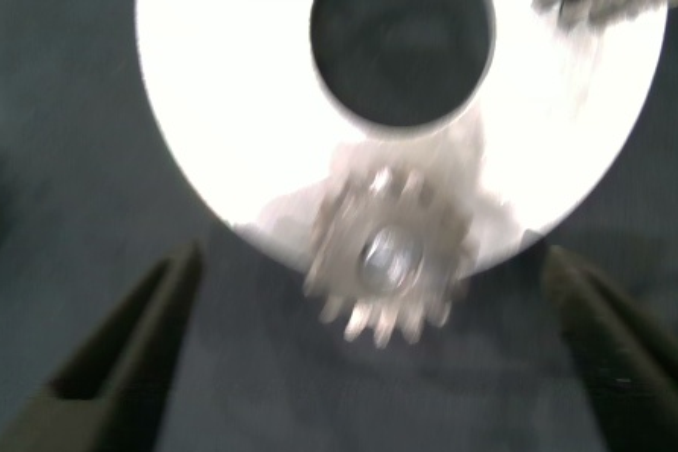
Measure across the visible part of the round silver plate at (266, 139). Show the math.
Physical size: about 13.0 cm
Edge pixels: (163, 135), (627, 135)
Size in the image = 627 - 163 = 464 px
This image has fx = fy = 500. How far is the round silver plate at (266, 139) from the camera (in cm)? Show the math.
Distance from the camera = focal length * physical size / size in the image = 500 * 13.0 / 464 = 14.0 cm
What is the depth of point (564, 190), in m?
0.14
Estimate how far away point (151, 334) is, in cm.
9.2
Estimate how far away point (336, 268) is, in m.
0.11
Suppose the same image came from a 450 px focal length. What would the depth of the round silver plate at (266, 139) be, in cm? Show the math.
Distance from the camera = focal length * physical size / size in the image = 450 * 13.0 / 464 = 12.6 cm
